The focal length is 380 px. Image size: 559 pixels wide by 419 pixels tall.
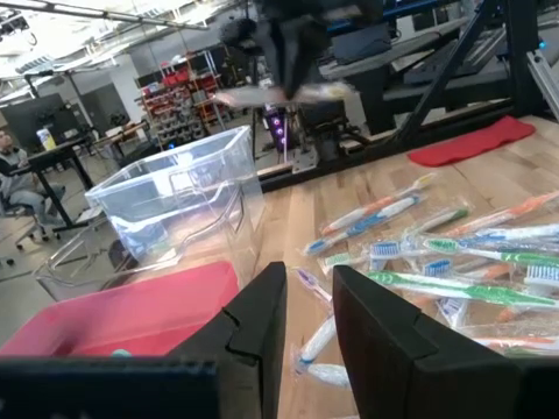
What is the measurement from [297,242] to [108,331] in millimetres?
232

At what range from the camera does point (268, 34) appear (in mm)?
380

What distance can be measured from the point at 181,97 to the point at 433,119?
4139 mm

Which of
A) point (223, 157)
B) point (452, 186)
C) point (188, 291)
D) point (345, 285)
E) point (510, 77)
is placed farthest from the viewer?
point (510, 77)

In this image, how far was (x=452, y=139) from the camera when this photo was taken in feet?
2.081

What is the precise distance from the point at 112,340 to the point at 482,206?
421 millimetres

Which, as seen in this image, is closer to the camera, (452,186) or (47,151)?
(452,186)

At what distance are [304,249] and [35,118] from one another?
4035mm

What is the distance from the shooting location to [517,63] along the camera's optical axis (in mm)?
627

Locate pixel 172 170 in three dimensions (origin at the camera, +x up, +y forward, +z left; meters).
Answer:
(0.057, 0.546, 0.155)

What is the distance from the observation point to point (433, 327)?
0.224 feet

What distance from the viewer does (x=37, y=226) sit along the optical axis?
140.61 inches

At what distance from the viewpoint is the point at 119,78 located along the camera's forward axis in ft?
14.638

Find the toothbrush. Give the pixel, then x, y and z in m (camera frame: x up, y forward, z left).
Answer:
(306, 93), at (0.124, 0.407, -0.029)

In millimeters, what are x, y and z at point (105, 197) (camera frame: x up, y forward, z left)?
(19, 576, 269)

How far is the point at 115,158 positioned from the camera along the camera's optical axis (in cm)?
379.0

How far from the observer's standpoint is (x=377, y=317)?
0.073 metres

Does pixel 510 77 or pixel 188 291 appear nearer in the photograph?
pixel 188 291
